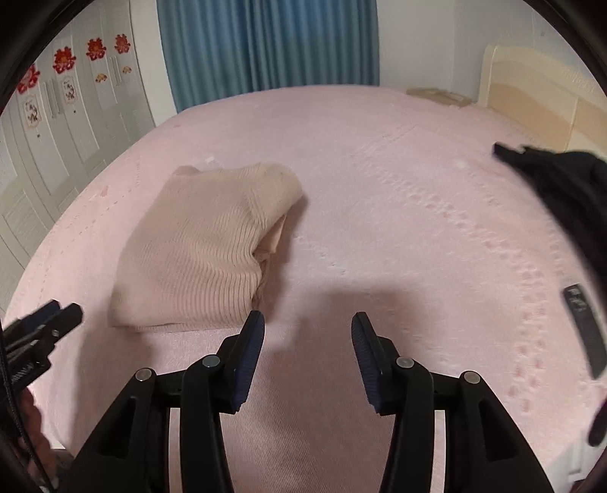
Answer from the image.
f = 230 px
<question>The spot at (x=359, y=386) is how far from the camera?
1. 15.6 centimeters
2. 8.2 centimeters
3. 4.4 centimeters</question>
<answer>1</answer>
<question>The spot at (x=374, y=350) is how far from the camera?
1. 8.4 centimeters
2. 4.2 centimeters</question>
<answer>1</answer>
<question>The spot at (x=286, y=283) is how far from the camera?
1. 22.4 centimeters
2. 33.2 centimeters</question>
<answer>1</answer>
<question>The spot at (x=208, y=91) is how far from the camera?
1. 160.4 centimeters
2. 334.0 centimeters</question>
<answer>1</answer>
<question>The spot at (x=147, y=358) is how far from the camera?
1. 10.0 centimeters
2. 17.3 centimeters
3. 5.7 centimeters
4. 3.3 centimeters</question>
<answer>2</answer>
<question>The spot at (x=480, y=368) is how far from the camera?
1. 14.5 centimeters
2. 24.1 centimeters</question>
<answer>1</answer>
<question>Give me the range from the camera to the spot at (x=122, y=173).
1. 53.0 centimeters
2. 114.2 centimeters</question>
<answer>1</answer>
